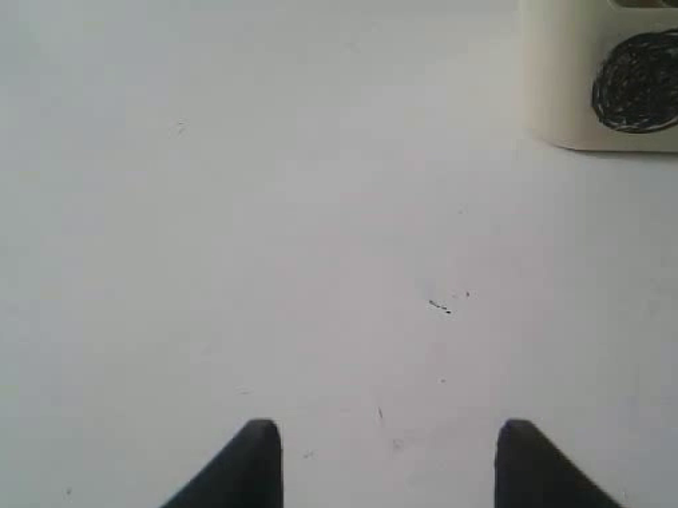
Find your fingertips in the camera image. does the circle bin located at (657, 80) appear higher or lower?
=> higher
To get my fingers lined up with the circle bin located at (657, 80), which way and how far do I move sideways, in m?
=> right 0.151 m
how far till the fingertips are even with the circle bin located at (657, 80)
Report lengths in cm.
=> 28.4 cm
